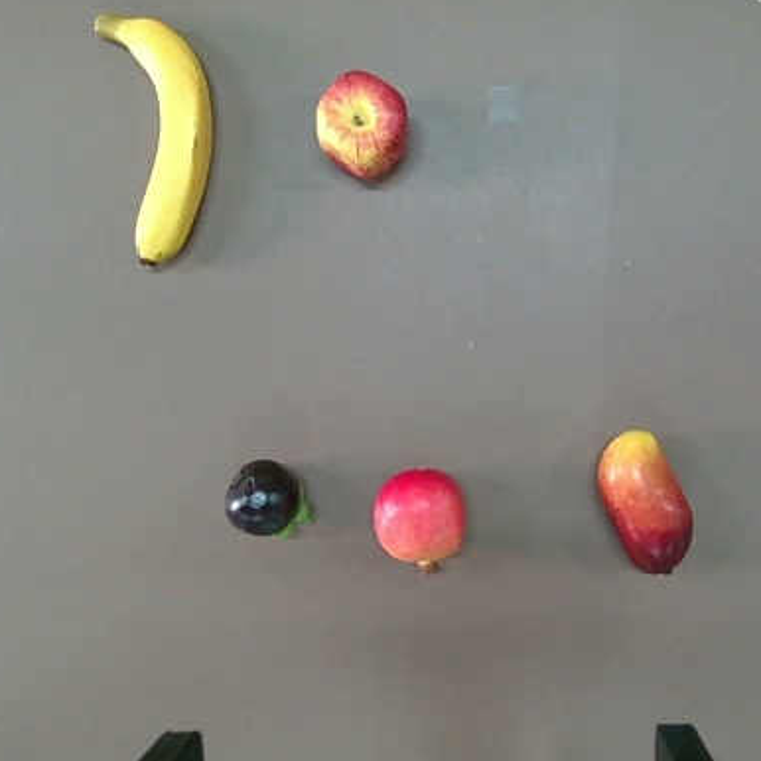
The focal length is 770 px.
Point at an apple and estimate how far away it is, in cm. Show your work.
Location: (361, 113)
Endpoints: (328, 90), (399, 161)
Span in the image = sqrt((399 - 328)**2 + (161 - 90)**2) = 100 px
Real span ~ 7.0 cm
Distance = focal length * real span / span in the image = 770 * 7.0 / 100 = 53.9 cm
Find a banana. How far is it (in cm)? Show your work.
Location: (186, 117)
Endpoints: (144, 18), (185, 239)
Span in the image = sqrt((185 - 144)**2 + (239 - 18)**2) = 225 px
Real span ~ 16.4 cm
Distance = focal length * real span / span in the image = 770 * 16.4 / 225 = 56.1 cm
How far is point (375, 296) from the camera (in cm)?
63.2
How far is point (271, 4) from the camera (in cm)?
59.4
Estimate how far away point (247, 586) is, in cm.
67.9
